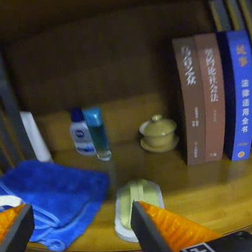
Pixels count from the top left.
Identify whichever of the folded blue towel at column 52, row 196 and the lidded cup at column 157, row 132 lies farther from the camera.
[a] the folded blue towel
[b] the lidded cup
[b]
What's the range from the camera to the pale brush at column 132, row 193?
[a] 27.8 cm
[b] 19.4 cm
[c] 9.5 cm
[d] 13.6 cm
[a]
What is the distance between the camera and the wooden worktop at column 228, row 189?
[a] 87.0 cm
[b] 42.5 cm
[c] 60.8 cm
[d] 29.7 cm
[d]
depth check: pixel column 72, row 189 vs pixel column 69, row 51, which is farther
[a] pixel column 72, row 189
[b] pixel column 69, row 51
[b]
